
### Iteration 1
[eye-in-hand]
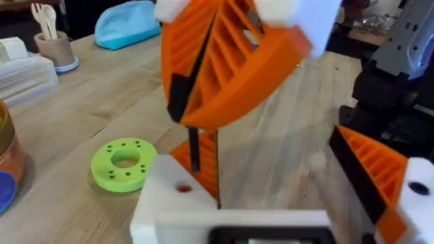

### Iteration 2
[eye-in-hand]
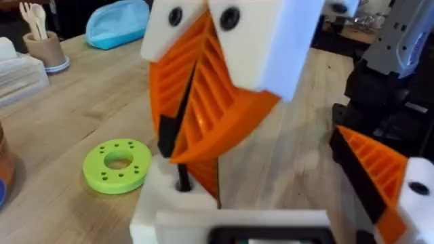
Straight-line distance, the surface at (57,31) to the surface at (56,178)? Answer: 265.0 cm
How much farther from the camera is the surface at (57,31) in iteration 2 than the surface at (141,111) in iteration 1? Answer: 194.2 cm
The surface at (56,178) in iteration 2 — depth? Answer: 32.2 cm
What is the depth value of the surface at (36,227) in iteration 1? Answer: 27.0 cm
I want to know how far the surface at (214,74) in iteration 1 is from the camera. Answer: 10.5 cm
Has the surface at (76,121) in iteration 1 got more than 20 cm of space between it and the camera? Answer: Yes
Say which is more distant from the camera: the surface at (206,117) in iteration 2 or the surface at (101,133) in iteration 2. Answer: The surface at (101,133) in iteration 2
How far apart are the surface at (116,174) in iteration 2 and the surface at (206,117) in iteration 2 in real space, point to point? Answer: 22.4 cm
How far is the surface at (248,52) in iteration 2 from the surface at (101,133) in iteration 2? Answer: 35.0 cm
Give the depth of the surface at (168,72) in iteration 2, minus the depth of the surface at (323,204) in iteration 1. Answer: -18.4 cm
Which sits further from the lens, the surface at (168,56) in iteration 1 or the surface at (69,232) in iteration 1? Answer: The surface at (69,232) in iteration 1
